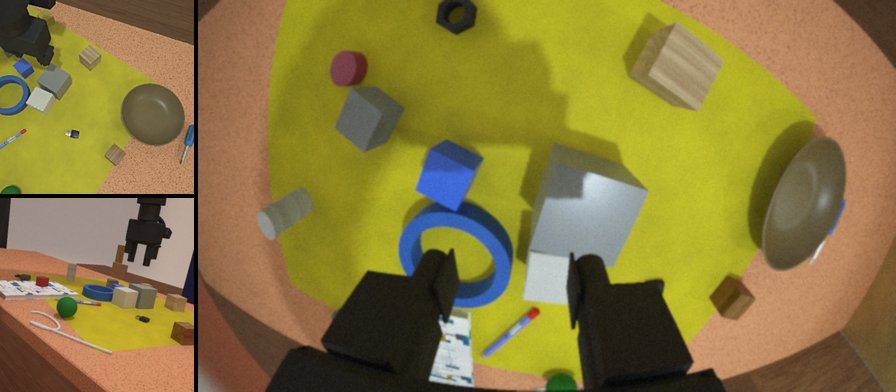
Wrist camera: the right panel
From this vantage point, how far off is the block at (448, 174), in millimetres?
174 mm
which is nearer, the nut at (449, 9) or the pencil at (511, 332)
the nut
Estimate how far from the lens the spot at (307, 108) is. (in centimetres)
18.1 cm
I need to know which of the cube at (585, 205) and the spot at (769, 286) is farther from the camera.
the spot at (769, 286)
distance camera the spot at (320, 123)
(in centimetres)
18.7 cm
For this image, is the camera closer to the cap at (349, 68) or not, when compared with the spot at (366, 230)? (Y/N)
Y
